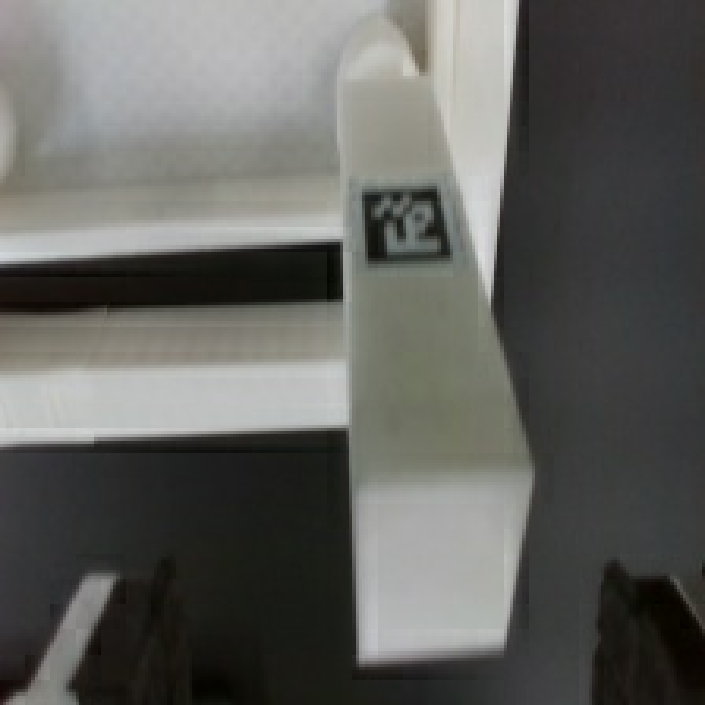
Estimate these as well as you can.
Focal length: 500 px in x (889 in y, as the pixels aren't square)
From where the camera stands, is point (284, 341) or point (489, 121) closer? point (489, 121)
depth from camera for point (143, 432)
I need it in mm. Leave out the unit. 221
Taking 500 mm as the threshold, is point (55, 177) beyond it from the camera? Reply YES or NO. NO
